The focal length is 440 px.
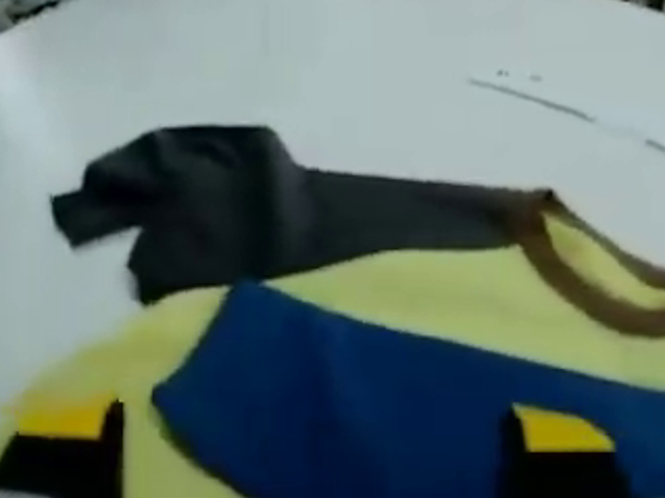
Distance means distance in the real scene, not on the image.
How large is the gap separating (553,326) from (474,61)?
0.323m

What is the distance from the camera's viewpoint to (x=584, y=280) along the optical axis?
0.196 m

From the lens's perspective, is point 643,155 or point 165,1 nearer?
point 643,155

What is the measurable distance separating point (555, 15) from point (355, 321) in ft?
1.989

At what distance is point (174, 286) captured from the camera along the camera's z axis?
21.2 cm

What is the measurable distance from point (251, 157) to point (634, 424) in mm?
254

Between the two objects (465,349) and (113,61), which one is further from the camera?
(113,61)

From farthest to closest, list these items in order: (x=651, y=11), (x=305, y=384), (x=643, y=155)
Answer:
1. (x=651, y=11)
2. (x=643, y=155)
3. (x=305, y=384)

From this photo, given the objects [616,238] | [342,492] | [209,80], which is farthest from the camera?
[209,80]

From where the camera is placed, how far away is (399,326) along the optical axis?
193 millimetres

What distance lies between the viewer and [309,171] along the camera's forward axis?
28.4 centimetres

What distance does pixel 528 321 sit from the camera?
185 mm

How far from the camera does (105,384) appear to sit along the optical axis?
17.7cm

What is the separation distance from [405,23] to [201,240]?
0.432 metres

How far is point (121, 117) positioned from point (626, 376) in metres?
0.444

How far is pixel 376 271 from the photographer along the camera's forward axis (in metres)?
0.216

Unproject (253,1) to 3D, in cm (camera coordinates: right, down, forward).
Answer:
(-13.7, -43.7, 67.9)

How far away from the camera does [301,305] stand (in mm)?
203

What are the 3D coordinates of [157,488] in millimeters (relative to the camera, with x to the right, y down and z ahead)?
(-66, 96, 144)

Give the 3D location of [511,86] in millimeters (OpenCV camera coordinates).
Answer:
(166, -145, 359)

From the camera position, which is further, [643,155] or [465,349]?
[643,155]

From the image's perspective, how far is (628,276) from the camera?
0.193m

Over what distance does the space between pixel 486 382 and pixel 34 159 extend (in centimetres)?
41.3
